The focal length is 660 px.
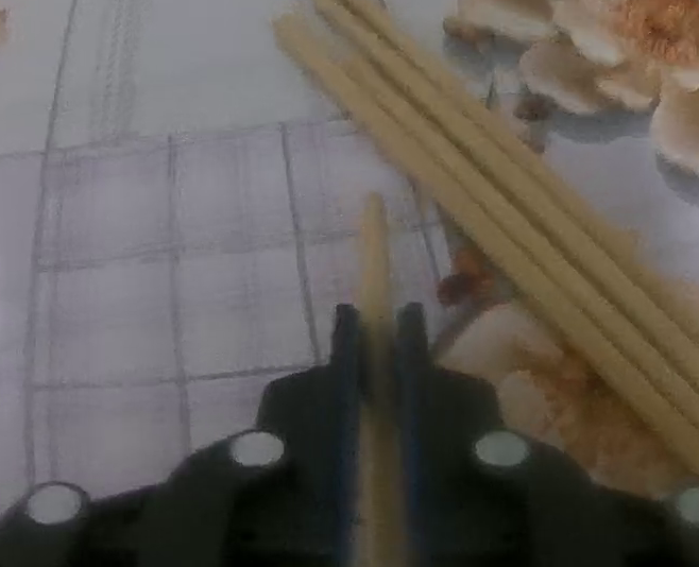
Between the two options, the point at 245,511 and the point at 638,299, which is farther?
the point at 638,299

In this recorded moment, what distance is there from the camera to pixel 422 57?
17.1cm

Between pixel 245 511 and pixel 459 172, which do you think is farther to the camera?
pixel 459 172

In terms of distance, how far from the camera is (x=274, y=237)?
15.0cm

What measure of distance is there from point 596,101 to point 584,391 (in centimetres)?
8.4

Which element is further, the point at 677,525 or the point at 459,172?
the point at 459,172

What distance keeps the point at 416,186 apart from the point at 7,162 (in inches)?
4.32

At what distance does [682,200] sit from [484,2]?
0.283ft

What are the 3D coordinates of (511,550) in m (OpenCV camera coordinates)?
(0.019, 0.033, 0.073)

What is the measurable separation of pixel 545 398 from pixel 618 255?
3.9 cm

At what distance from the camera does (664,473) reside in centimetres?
12.5

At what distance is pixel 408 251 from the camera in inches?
5.86

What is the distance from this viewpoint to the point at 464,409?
3.75 inches

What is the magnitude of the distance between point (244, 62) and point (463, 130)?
2.55 inches

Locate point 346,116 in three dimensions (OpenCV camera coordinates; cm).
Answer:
(-0.1, -4.3, 16.6)

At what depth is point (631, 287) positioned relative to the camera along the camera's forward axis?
13.8 cm

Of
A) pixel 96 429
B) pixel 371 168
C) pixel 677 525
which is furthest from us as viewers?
pixel 371 168

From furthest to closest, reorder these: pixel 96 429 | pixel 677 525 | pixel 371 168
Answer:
pixel 371 168 → pixel 96 429 → pixel 677 525

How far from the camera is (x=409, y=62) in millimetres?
171

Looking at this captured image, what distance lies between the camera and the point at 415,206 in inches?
6.06

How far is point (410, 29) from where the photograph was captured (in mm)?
181

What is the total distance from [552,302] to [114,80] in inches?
5.18

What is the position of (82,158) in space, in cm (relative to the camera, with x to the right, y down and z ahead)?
(-7.0, -3.1, 15.9)
